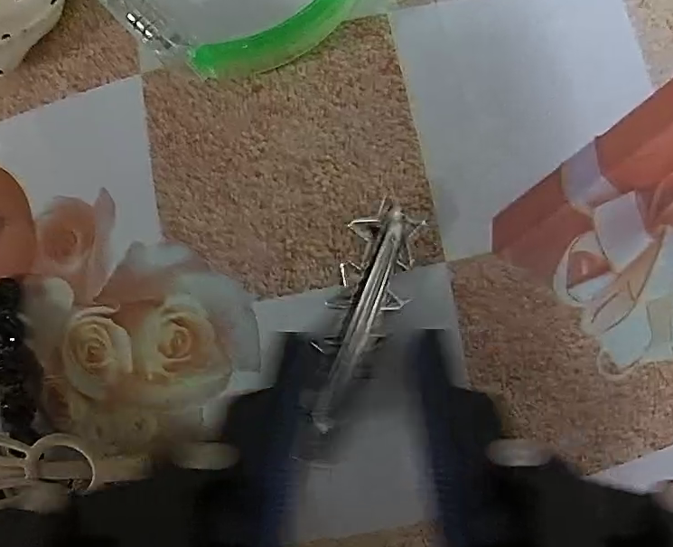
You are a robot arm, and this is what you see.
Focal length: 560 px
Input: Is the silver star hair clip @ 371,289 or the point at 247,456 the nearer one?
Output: The point at 247,456
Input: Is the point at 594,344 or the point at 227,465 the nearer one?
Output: The point at 227,465
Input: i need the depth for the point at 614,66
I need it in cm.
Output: 12.5cm
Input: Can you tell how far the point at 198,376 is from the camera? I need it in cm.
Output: 13.4cm
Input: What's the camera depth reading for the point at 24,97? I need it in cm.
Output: 13.6cm
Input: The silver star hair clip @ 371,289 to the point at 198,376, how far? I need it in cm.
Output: 4.8cm
